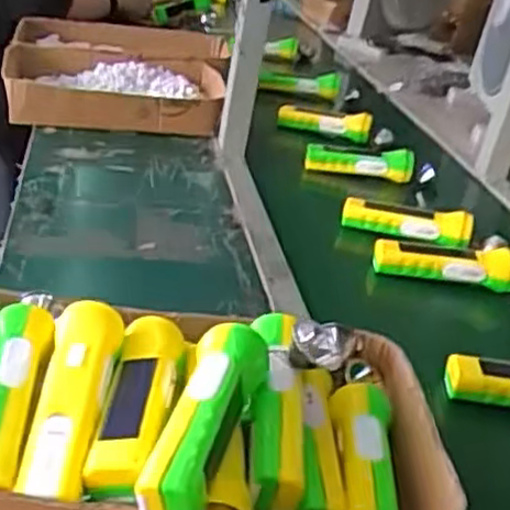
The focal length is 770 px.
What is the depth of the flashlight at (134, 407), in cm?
54.4
